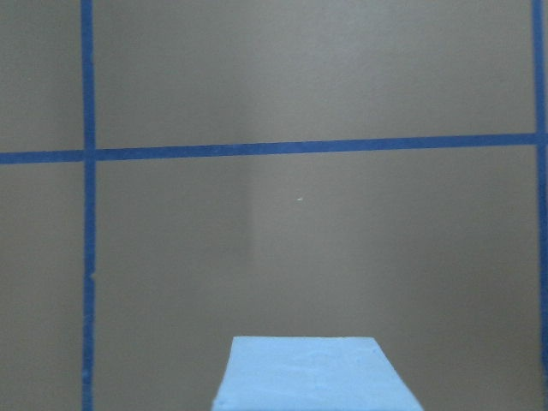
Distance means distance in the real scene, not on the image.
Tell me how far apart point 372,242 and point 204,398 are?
7.98 inches

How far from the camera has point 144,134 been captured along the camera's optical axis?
354mm

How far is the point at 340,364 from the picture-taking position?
0.483 feet

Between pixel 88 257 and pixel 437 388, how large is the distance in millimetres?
331

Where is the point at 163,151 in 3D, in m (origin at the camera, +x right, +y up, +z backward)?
(-0.099, 0.047, -0.354)

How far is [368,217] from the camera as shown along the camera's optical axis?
0.357 m

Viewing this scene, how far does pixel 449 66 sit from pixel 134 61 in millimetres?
289

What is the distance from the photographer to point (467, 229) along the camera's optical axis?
35.9cm

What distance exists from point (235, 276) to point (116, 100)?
19.0 centimetres

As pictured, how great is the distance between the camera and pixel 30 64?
0.354m

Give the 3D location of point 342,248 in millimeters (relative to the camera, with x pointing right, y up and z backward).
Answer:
(62, -40, -355)

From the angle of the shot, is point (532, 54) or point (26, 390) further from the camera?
point (532, 54)

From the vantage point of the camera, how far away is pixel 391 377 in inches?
5.45

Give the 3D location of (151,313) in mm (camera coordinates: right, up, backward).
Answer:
(-107, -97, -347)

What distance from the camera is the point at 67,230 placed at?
1.141ft

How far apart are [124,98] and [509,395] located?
0.438 meters

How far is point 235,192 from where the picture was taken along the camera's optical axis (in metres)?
0.355

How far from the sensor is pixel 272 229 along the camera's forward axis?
35.4 centimetres

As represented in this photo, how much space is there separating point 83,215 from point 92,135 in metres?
0.071
